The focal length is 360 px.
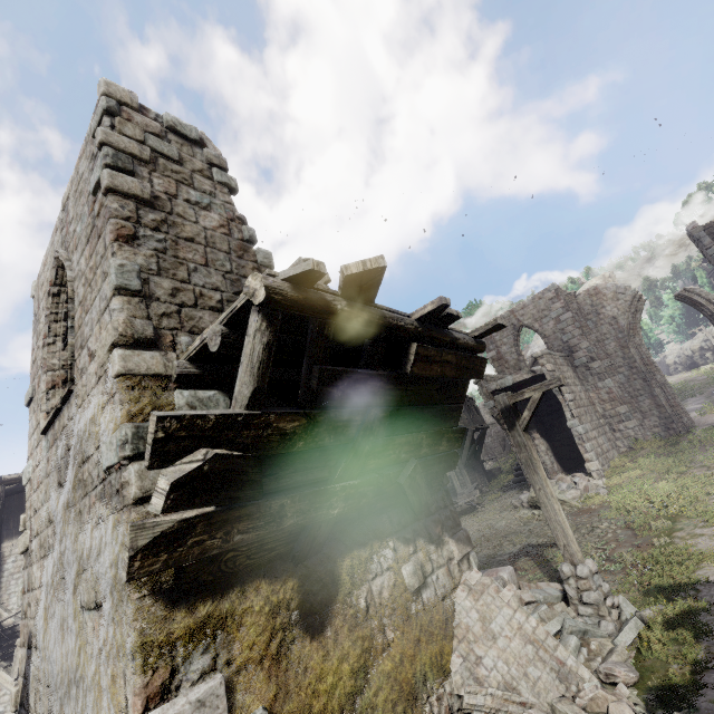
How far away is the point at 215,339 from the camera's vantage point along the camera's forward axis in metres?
3.89

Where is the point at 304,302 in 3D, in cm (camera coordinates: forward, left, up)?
(359, 53, 54)

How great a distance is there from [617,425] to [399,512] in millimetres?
20007

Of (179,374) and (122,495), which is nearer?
(122,495)

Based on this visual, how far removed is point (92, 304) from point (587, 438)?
1999 centimetres

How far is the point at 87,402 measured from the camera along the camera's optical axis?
15.4 ft

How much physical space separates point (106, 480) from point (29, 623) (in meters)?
4.63

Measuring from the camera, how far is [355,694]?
13.8ft

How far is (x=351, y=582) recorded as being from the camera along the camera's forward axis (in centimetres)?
486

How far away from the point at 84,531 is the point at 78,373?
7.25 feet

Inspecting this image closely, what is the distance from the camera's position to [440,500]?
7172 millimetres

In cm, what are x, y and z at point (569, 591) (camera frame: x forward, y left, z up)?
(691, -411, -455)

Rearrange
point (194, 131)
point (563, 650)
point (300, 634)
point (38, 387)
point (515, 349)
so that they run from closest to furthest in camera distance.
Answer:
point (300, 634), point (563, 650), point (194, 131), point (38, 387), point (515, 349)

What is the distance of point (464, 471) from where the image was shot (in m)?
29.0

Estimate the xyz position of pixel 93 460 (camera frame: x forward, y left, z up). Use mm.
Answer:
(4340, 3207, -1254)

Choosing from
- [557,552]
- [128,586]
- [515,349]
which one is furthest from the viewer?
[515,349]

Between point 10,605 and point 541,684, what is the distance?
21589 mm

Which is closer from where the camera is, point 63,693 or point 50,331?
point 63,693

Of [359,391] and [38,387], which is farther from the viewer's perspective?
[38,387]

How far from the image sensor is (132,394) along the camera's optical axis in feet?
13.0

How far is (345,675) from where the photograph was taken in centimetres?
423

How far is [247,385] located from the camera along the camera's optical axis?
3512 millimetres

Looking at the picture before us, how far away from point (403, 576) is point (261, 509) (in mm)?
3016
